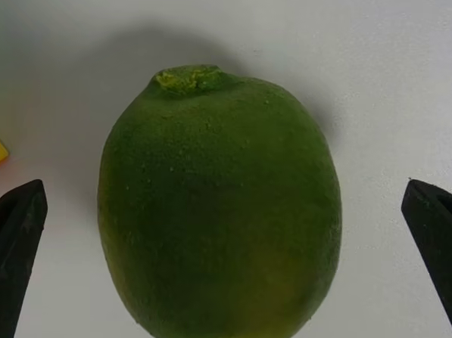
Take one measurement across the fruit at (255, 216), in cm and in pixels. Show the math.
Physical size ≈ 6.0 cm
Edges: (98, 216), (341, 216)
Size in pixels = 341 − 98 = 243 px
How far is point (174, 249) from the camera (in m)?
0.11
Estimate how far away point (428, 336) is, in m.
0.19
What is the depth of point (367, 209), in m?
0.17
